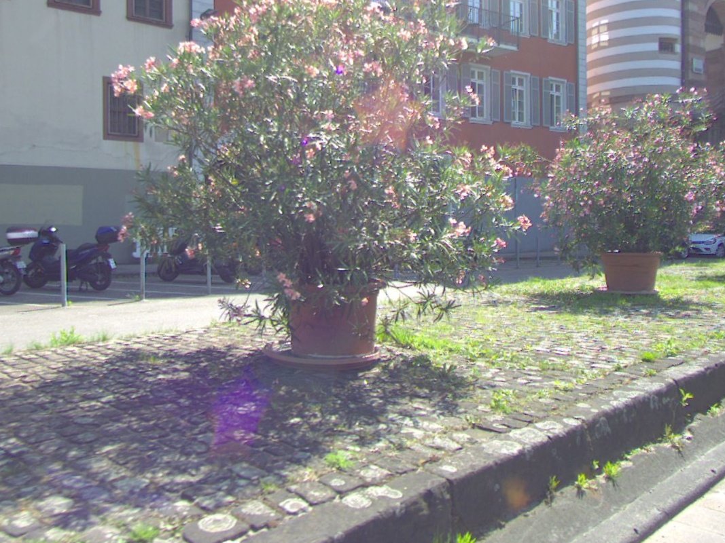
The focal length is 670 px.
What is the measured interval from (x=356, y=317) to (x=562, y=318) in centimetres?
217

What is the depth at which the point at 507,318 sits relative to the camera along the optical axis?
7598 mm

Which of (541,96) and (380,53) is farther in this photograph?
(541,96)

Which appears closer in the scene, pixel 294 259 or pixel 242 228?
pixel 242 228

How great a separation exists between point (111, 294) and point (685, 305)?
9921mm

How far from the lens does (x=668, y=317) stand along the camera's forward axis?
7891 mm

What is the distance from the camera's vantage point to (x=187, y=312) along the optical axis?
1108 centimetres

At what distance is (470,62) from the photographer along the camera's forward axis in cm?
474

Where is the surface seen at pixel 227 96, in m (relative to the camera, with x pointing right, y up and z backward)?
(-0.79, 1.00, -3.86)

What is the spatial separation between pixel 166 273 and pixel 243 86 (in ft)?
5.10

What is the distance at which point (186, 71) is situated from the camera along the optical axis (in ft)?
13.0

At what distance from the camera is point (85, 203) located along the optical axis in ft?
57.5

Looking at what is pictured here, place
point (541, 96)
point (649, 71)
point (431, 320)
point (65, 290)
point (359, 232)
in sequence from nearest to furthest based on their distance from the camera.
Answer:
point (359, 232), point (431, 320), point (65, 290), point (541, 96), point (649, 71)

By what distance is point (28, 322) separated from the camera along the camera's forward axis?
9.42m

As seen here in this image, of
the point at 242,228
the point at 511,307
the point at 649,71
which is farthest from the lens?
the point at 649,71

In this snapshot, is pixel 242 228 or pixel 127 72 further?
pixel 127 72

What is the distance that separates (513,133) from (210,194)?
26.0 meters

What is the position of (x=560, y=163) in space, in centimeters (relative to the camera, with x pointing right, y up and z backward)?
(286, 155, -1040)

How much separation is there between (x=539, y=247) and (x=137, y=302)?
22.3 meters

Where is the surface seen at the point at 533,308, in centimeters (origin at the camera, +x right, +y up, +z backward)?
(203, -41, -868)

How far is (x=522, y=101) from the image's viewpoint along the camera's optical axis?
3083 cm

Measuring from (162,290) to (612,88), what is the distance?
91.8 feet

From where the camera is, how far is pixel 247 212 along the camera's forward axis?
3.96 m
